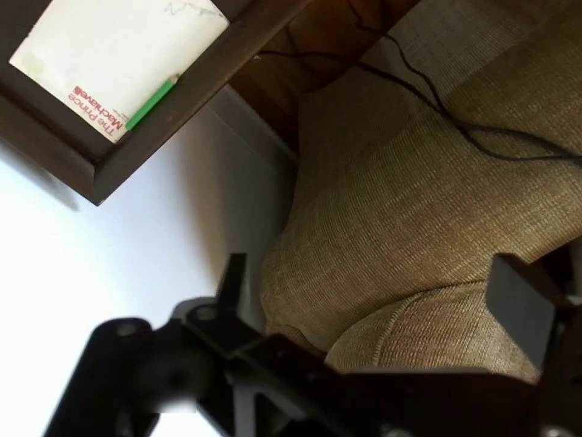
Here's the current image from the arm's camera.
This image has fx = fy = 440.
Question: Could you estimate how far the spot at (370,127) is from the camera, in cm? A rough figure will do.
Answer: Roughly 77 centimeters.

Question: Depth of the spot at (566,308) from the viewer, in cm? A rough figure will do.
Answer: The spot at (566,308) sits about 12 centimeters away.

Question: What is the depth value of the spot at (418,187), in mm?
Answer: I'd estimate 499 millimeters.

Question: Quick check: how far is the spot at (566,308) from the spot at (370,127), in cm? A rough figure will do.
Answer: Roughly 67 centimeters in a straight line.

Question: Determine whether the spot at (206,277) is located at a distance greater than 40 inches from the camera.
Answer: No.

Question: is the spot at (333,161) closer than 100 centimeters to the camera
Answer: Yes.

